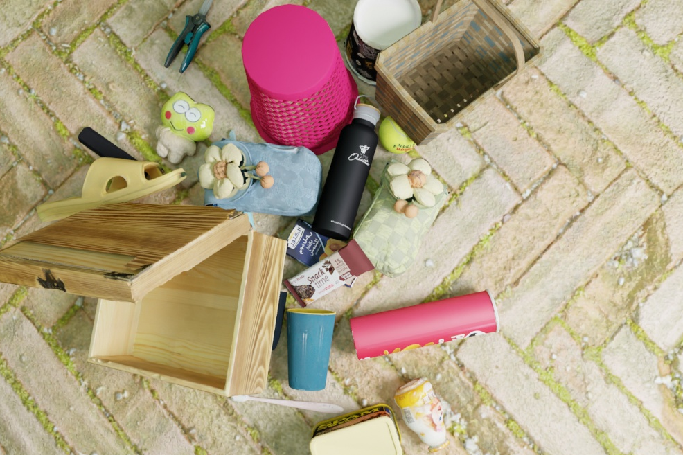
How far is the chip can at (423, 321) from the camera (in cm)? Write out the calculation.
Edge pixels: (353, 339), (496, 309)
Physical size across the line of sight ≈ 22.7 cm
Size in pixels = √((496 − 353)² + (339 − 309)²) = 146 px
Focal length ≈ 640 px
Distance = focal length × physical size / size in pixels = 640 × 22.7 / 146 = 99.5 cm
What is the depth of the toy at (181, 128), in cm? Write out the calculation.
Edge pixels: (203, 103), (172, 164)
Physical size across the line of sight ≈ 11.4 cm
Size in pixels = √((203 − 172)² + (164 − 103)²) = 68 px
Distance = focal length × physical size / size in pixels = 640 × 11.4 / 68 = 107.3 cm
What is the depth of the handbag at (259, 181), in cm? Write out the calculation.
Edge pixels: (198, 170), (320, 187)
Physical size across the line of sight ≈ 19.3 cm
Size in pixels = √((320 − 198)² + (187 − 170)²) = 123 px
Distance = focal length × physical size / size in pixels = 640 × 19.3 / 123 = 100.4 cm
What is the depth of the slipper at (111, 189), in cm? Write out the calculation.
Edge pixels: (36, 207), (184, 169)
Physical size across the line of sight ≈ 24.4 cm
Size in pixels = √((184 − 36)² + (207 − 169)²) = 153 px
Distance = focal length × physical size / size in pixels = 640 × 24.4 / 153 = 102.1 cm
